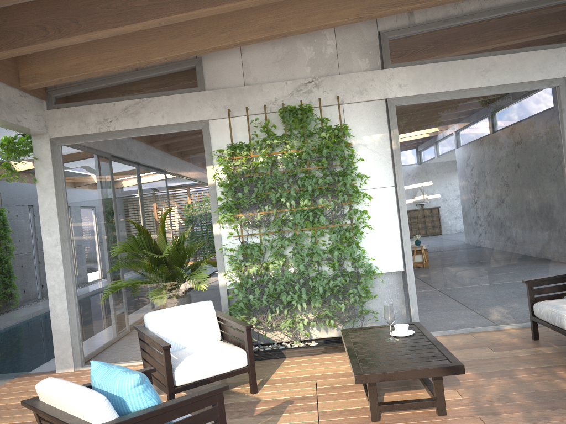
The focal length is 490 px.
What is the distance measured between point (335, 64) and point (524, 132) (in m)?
2.21

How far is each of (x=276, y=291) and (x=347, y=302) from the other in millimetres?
815

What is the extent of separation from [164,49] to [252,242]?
219cm

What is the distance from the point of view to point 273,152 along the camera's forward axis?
5304 mm

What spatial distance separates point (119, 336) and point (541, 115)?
5.31 m

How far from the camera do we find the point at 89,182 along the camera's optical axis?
5586 mm

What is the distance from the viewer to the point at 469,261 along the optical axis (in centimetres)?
539

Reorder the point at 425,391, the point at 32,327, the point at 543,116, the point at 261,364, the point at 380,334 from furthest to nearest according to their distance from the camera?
the point at 32,327
the point at 543,116
the point at 261,364
the point at 380,334
the point at 425,391

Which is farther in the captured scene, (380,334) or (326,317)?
(326,317)

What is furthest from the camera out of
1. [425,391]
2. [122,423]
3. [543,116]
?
[543,116]

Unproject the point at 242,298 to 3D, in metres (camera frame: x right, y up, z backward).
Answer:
(-0.43, -0.94, -5.30)

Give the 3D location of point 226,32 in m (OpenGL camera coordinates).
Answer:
(-0.57, 1.82, -4.96)

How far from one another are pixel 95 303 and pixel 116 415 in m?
3.54

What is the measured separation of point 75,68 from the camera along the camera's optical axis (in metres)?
5.03

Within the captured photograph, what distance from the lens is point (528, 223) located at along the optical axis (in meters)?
5.37

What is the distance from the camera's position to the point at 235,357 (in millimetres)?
4131

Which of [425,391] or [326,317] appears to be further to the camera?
[326,317]

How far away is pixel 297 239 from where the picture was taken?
5.22 metres

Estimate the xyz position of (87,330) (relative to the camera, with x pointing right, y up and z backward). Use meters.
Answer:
(-2.23, -1.35, -5.58)

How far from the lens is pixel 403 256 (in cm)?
541

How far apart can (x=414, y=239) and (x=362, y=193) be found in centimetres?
80

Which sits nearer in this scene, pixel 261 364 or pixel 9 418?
pixel 9 418

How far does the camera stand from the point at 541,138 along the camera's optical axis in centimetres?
536
